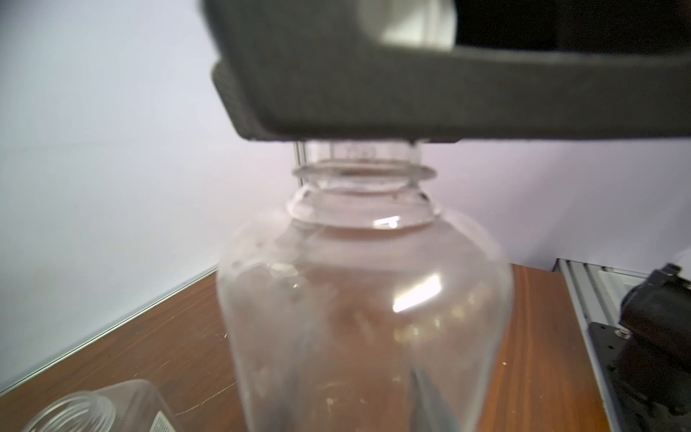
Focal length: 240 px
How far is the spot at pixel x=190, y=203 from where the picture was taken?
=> approx. 52 centimeters
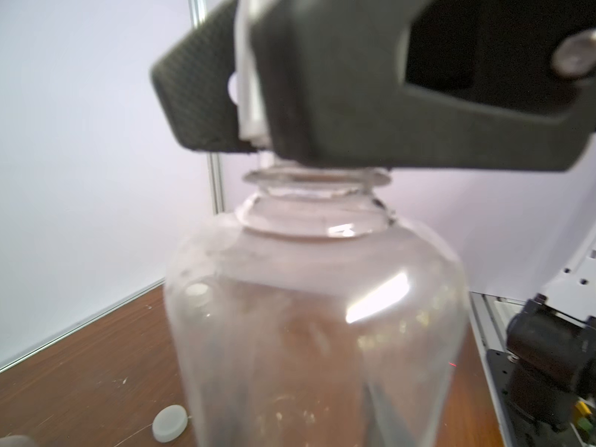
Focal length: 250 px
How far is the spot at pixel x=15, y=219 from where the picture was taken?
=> approx. 40 centimeters
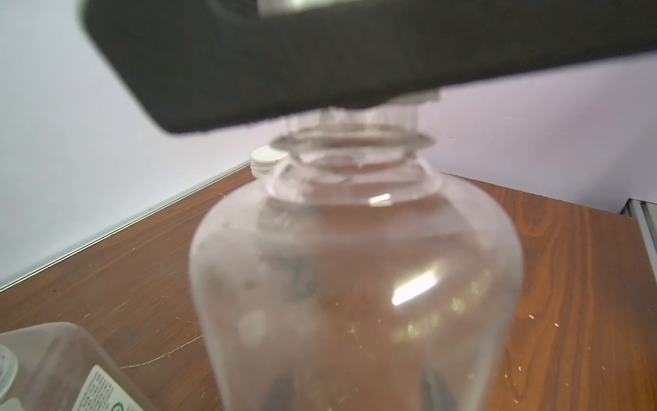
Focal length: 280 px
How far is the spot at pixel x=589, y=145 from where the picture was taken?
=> approx. 44 centimeters
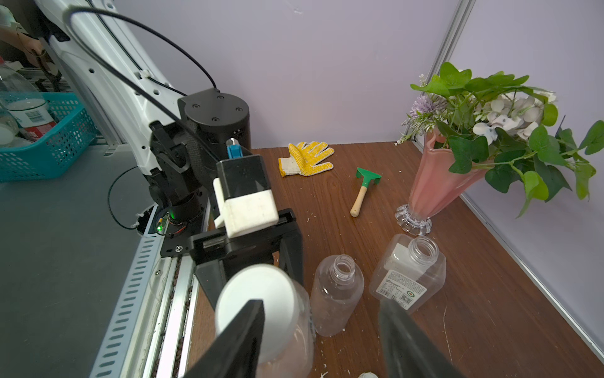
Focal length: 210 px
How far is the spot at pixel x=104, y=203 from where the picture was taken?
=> approx. 51 centimeters
